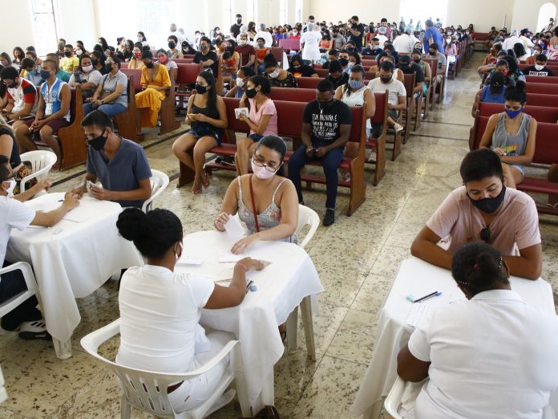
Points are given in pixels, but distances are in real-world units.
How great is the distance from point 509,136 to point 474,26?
74.4 ft

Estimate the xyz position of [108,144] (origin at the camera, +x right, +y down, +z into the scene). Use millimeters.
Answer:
(-1134, -430, 3383)

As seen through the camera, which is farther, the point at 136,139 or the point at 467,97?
the point at 467,97

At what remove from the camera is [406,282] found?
7.06 feet

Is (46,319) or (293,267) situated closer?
(293,267)

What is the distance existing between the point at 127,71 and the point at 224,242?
247 inches

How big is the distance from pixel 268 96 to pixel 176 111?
13.7ft

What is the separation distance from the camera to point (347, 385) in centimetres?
260

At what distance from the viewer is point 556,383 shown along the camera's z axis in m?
1.40

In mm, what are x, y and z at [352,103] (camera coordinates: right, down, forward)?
(808, -1170, 5570)

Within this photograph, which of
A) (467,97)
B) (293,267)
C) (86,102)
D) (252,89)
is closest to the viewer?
(293,267)

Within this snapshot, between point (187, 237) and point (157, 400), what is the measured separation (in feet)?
3.12

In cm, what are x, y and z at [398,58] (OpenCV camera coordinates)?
(203, -255, 857)

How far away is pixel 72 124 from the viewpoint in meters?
6.25

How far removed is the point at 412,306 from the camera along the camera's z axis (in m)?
1.98

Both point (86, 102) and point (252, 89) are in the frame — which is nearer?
point (252, 89)

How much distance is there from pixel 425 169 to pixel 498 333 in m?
4.80

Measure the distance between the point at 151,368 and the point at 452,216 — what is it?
149 centimetres

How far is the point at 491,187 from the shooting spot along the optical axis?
7.31 ft

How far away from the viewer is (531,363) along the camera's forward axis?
4.42 ft

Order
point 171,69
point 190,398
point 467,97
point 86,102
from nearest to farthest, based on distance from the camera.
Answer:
point 190,398
point 86,102
point 171,69
point 467,97

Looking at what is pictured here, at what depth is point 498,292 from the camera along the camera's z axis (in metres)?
1.46

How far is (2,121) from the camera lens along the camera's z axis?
393 centimetres
